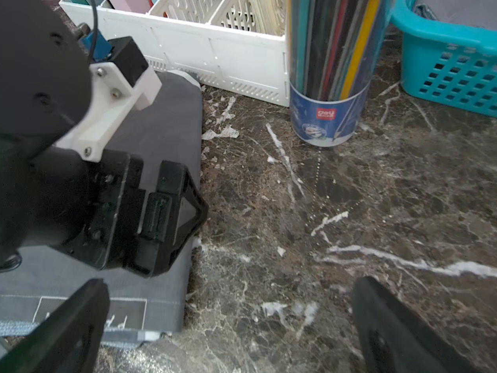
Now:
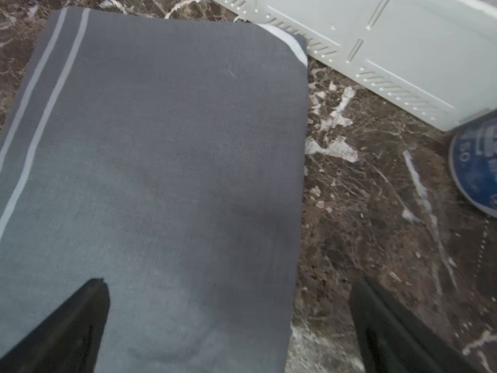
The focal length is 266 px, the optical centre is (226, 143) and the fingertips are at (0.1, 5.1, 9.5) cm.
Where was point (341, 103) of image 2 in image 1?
[228, 106]
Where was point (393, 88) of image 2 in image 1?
[250, 89]
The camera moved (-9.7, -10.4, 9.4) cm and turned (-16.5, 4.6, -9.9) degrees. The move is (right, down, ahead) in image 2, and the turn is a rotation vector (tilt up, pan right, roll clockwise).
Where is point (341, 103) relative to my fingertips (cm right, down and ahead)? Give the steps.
Match in image 1: (228, 106)
Lens distortion: small
With the camera's turn undone = (228, 106) rotated by (16.5, -4.6, 9.9) degrees = (220, 22)
Disparity in x = 220 - 341 = -121 px
Pixels from centre = 220 - 226 = -6 px
Depth = (focal length * move right - pixels from centre * move ahead) / disparity = (266 * (-9.7) - (-6) * 9.4) / (-121) = (-2580.2 - (-56.4)) / (-121) = -2523.8 / (-121) = 20.9 cm
Right of the camera ~ 9.1 cm
Down from the camera ~ -2.9 cm
Offset = (right, down, depth) - fingertips = (9.1, -2.9, 20.9) - (0.1, 5.1, 9.5) = (9.0, -8.0, 11.4) cm
If I closed now, would that point be between the fingertips? no
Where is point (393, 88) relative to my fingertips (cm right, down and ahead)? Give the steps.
Match in image 1: (250, 89)
Lens distortion: small
With the camera's turn undone = (250, 89) rotated by (16.5, -4.6, 9.9) degrees = (247, 6)
Disparity in x = 247 - 393 = -146 px
Pixels from centre = 247 - 226 = 21 px
Depth = (focal length * move right - pixels from centre * move ahead) / disparity = (266 * (-9.7) - 21 * 9.4) / (-146) = (-2580.2 - 197.4) / (-146) = -2777.6 / (-146) = 19.0 cm
Right of the camera ~ 12.0 cm
Down from the camera ~ -3.6 cm
Offset = (right, down, depth) - fingertips = (12.0, -3.6, 19.0) - (0.1, 5.1, 9.5) = (11.9, -8.7, 9.5) cm
If I closed now, would that point be between the fingertips? no
